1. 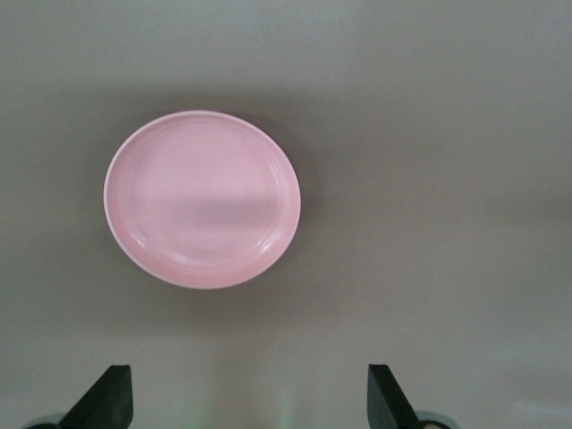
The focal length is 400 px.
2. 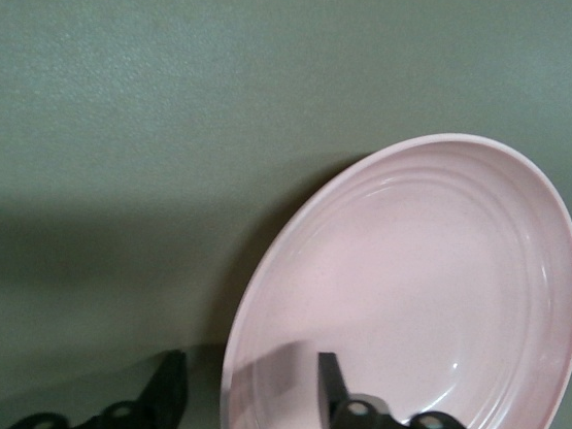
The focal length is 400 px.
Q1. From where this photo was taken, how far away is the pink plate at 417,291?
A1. Its depth is about 0.195 m.

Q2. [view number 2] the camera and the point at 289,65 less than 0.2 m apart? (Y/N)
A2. Y

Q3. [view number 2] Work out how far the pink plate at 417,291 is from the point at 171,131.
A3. Best guess: 0.135 m.

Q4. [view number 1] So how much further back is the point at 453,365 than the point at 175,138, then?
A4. Around 0.200 m deeper.

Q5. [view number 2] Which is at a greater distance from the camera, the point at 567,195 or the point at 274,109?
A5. The point at 567,195 is the farther one.

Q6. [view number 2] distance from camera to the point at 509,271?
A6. That's 0.215 m.

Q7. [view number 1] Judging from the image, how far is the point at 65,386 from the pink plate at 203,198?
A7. About 0.338 m.

